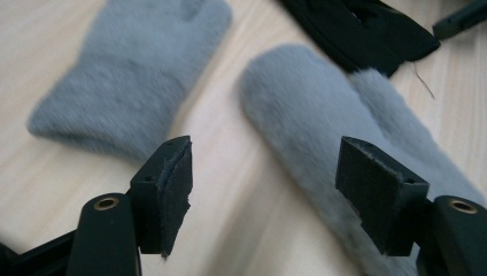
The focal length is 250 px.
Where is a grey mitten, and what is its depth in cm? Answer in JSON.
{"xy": [106, 112], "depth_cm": 14.5}
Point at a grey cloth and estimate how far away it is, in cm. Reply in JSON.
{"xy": [308, 106], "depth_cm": 16.5}
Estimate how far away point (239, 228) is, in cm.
15.3
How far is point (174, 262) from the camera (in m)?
0.143
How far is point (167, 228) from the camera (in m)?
0.074
